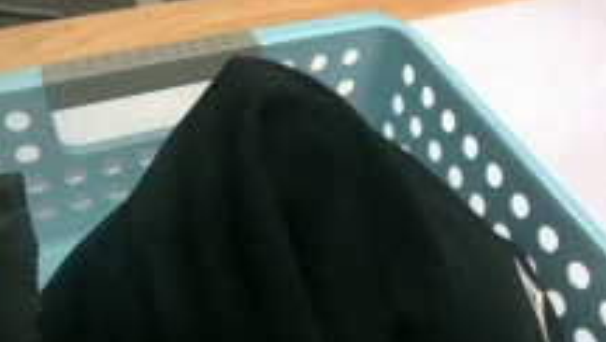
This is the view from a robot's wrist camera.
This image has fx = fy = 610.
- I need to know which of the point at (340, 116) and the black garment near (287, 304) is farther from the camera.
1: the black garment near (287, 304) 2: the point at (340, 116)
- 2: the point at (340, 116)
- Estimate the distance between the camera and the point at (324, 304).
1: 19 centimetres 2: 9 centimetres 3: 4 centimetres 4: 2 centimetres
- 2: 9 centimetres
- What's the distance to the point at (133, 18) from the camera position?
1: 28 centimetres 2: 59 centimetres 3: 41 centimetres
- 3: 41 centimetres
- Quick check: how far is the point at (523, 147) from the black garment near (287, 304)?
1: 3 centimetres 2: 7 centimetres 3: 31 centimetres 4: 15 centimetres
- 4: 15 centimetres
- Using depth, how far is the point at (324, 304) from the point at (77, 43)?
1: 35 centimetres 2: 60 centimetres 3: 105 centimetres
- 1: 35 centimetres
